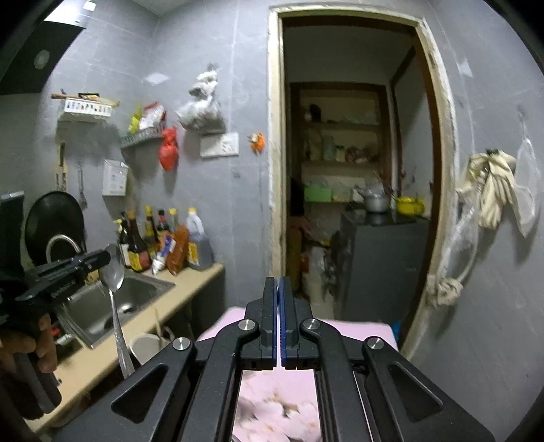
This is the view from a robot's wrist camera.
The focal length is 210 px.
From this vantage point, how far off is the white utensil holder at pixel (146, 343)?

27.9 cm

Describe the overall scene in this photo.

This is a kitchen with grey tiled walls, where a counter on the left holds a metal sink and a group of bottles. A table with a pink floral covering stands in the middle, and a tall doorway behind it leads to another space with shelves. Black gripper parts reach in from the bottom, and a hand holds another black device at the left edge.

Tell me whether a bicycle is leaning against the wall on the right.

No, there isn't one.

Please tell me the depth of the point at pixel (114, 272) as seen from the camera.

18.9 cm

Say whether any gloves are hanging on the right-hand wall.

Yes, pale yellow gloves are hanging there.

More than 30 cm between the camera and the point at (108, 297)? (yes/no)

Yes

